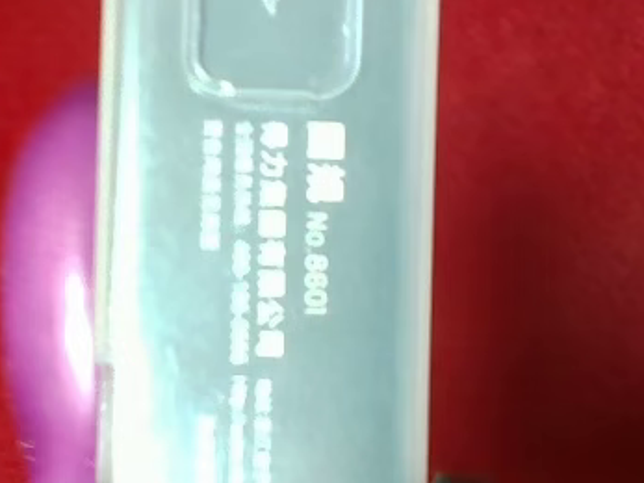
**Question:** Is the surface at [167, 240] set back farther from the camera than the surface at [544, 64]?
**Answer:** No

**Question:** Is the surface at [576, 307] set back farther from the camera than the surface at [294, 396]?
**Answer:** Yes

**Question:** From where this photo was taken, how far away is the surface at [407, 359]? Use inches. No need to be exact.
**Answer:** 5 inches

